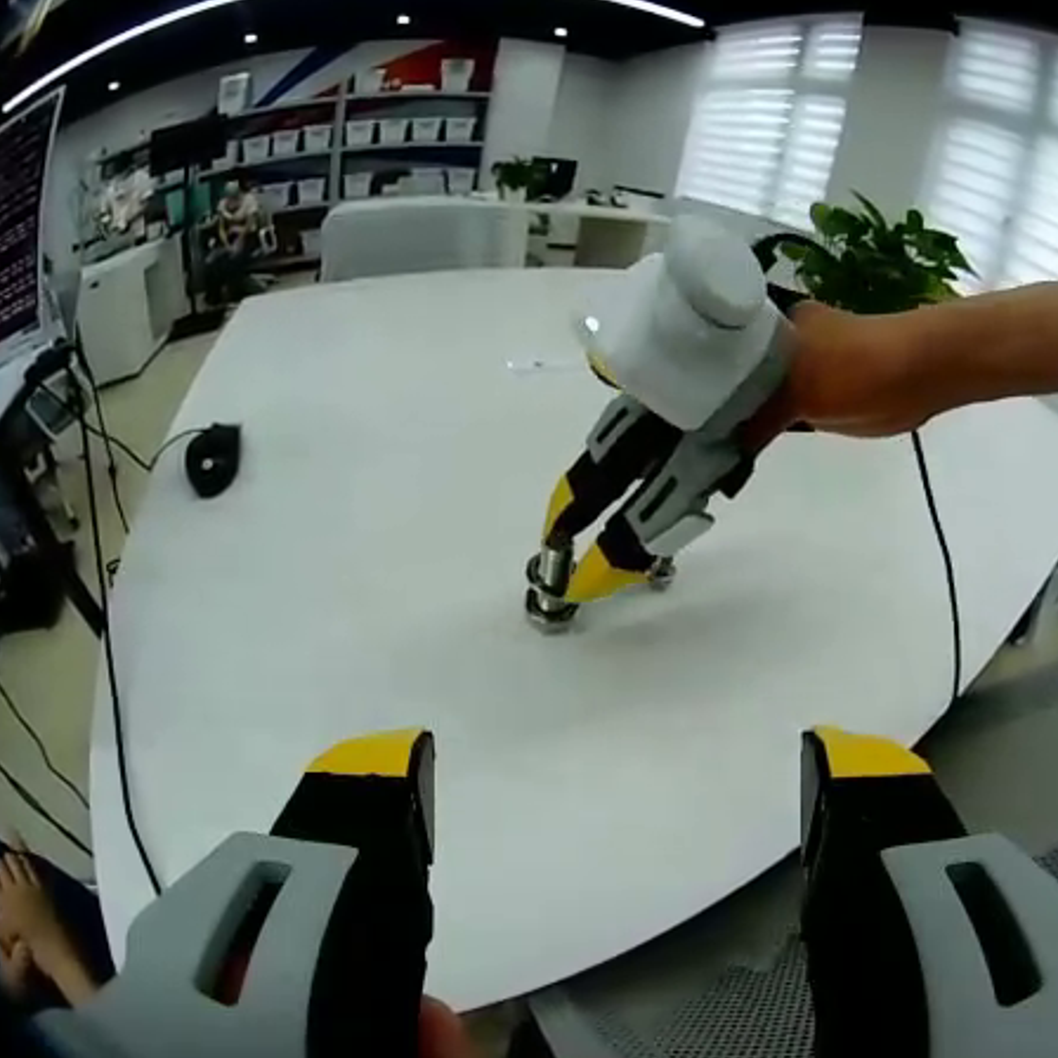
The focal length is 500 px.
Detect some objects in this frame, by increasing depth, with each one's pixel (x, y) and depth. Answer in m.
black computer mouse: [213, 456]; 0.356 m
green potted plant: [858, 260]; 0.776 m
green potted plant: [516, 175]; 2.489 m
white storage box: [272, 197]; 2.865 m
white storage box: [393, 131]; 2.996 m
white storage box: [357, 185]; 3.173 m
white storage box: [461, 180]; 3.526 m

